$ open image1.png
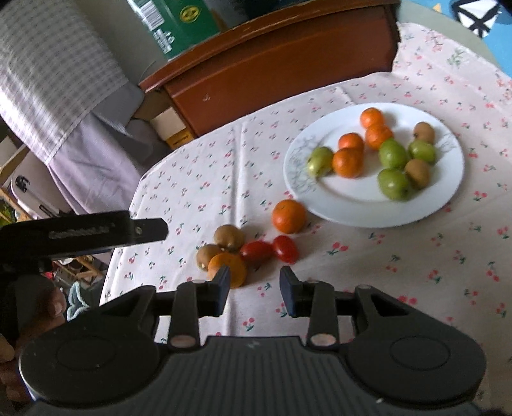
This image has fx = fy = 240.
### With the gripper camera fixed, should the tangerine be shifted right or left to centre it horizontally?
left

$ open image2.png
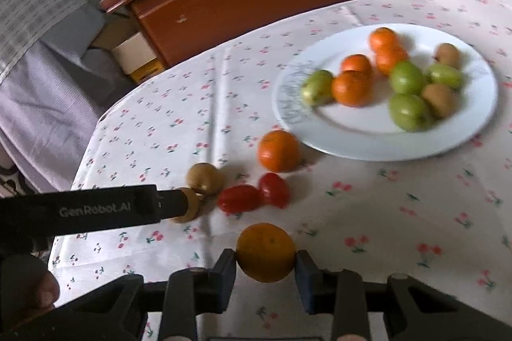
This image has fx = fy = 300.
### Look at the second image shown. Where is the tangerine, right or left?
right

